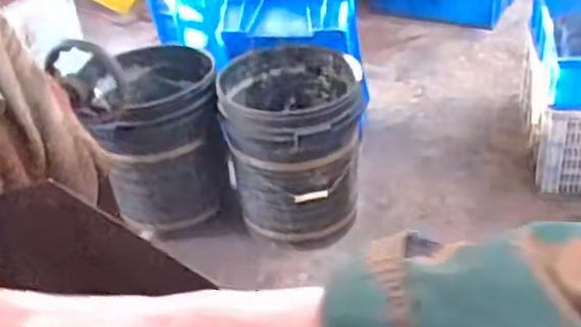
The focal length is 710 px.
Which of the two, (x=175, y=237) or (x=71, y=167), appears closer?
(x=71, y=167)

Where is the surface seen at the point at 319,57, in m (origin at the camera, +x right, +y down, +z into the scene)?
(0.080, -0.295, 1.965)

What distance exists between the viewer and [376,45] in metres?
2.88

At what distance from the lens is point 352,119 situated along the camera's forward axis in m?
1.73

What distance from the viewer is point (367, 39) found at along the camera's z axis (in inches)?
114.68

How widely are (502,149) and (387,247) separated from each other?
202.4cm

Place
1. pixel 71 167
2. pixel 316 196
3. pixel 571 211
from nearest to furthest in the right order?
pixel 71 167 < pixel 316 196 < pixel 571 211

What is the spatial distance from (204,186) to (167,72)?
395mm

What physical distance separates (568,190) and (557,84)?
0.38 meters

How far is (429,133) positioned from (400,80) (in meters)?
0.52

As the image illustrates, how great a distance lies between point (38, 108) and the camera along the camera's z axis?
69.1 centimetres

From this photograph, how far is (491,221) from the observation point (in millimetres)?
1927

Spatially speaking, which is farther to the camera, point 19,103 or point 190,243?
point 190,243

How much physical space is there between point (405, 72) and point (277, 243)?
3.626 feet

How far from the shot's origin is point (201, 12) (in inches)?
93.44

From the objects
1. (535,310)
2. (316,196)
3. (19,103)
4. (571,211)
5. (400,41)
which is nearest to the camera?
(535,310)

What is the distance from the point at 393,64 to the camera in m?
2.81

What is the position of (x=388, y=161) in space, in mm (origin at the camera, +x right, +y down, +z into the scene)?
(311, -5, 2267)

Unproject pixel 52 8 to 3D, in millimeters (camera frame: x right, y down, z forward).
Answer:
(-654, -426, 1947)

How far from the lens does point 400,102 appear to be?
106.24 inches

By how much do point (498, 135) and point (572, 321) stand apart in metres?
2.12

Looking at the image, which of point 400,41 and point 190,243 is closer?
point 190,243

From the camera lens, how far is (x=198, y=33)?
2.38 metres
